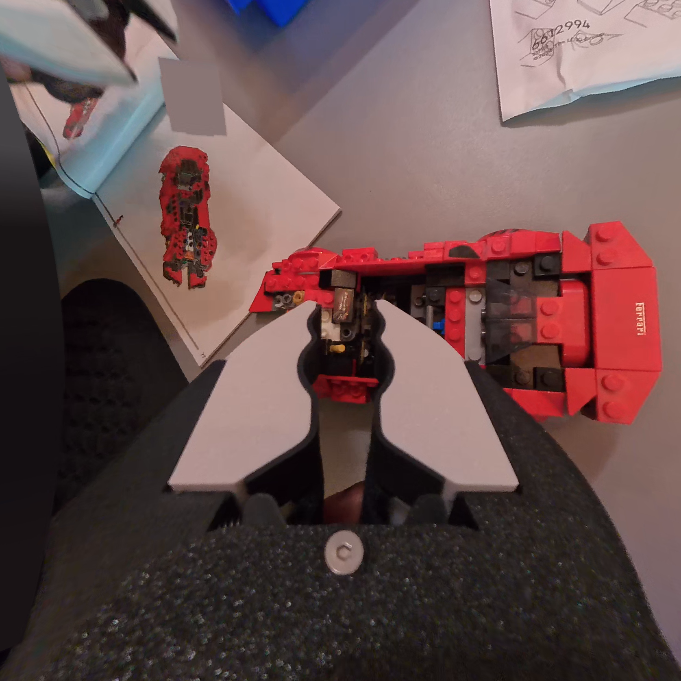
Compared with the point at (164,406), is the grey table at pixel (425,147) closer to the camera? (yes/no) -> yes
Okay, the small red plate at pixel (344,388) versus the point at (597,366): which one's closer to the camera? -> the point at (597,366)
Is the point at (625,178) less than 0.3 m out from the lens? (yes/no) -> yes
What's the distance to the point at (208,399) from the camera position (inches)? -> 3.3 in
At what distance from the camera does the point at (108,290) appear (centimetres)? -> 23.3 cm
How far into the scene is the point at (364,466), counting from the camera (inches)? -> 6.3 in
